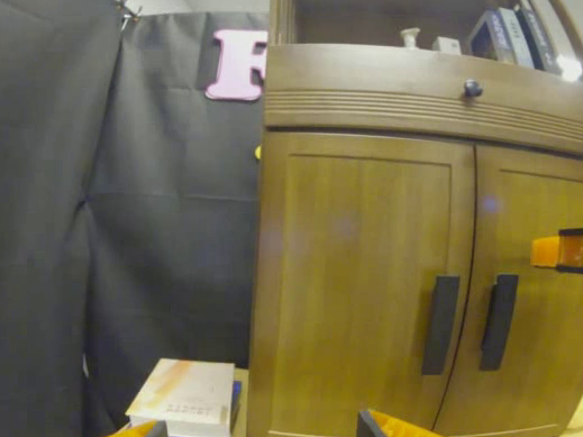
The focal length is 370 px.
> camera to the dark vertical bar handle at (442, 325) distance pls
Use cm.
44.3
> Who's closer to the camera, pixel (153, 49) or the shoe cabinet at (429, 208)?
shoe cabinet at (429, 208)
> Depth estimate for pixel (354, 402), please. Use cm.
49.2
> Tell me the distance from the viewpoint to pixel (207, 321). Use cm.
105.0
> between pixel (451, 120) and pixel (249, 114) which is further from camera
pixel (249, 114)
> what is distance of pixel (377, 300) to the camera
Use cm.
48.9
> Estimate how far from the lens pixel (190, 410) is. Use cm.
53.6
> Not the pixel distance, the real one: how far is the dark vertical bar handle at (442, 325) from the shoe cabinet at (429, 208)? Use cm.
18.6
